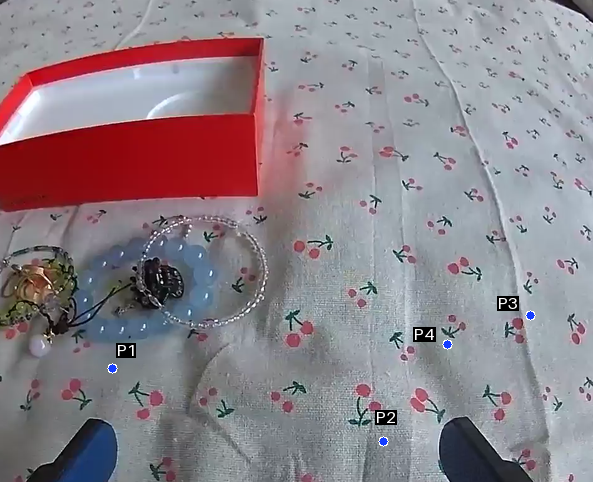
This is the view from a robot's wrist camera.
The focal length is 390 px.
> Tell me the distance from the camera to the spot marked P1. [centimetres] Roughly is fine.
About 15cm
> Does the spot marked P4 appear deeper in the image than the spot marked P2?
Yes
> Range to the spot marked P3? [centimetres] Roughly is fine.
About 17cm
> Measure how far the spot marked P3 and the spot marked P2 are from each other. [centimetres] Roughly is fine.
About 11cm
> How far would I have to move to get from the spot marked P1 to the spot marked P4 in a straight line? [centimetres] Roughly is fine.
About 15cm
